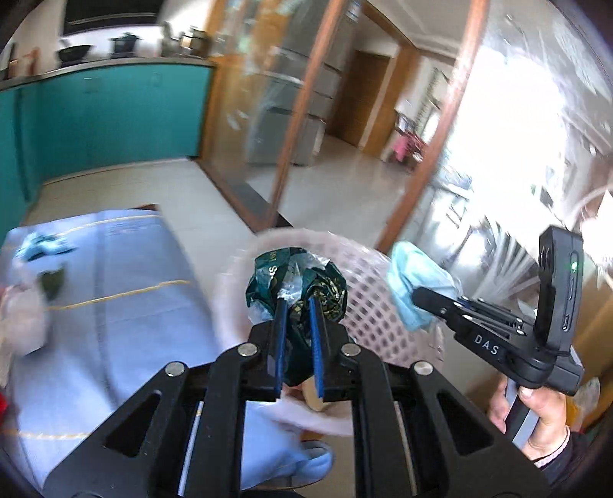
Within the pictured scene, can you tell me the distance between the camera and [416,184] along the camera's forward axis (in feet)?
1.674

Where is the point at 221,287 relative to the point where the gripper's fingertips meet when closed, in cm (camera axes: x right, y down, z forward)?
(-7.4, 0.6, 9.1)

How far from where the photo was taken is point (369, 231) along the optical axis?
61.70 inches

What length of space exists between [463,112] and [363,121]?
164.17 inches

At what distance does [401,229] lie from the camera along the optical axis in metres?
0.575

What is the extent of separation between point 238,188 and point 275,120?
18.68 inches

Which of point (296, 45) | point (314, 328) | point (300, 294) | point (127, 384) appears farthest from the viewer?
point (296, 45)

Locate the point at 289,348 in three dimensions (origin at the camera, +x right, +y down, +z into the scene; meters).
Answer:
(-0.004, 0.053, 0.114)

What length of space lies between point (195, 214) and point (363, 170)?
2400 millimetres

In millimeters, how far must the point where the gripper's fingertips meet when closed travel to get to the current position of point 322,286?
19

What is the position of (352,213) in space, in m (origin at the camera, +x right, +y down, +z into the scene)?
(0.413, -0.240, 1.707)

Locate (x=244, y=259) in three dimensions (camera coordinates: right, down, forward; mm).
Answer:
(-59, 15, 259)

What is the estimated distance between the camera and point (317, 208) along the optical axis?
5.235ft

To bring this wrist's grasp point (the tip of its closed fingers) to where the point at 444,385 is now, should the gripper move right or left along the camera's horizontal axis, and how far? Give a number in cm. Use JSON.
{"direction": "right", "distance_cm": 4.6}

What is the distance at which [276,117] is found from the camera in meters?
0.887

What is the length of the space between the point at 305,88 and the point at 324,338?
2.783 feet

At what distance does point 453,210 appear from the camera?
502mm

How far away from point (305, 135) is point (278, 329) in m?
2.196

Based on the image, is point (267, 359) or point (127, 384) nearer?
point (267, 359)

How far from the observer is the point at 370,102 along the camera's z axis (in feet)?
11.996

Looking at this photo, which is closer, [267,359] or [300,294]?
[267,359]

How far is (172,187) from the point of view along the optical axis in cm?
128.8

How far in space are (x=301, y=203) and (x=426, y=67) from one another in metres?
4.192

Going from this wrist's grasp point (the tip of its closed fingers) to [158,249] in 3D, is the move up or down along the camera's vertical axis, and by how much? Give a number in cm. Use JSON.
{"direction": "up", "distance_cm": 3.0}

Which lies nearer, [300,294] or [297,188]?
[300,294]

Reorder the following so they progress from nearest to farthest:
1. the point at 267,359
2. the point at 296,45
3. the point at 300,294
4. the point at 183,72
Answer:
the point at 267,359, the point at 300,294, the point at 296,45, the point at 183,72

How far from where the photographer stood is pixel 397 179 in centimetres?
315.4
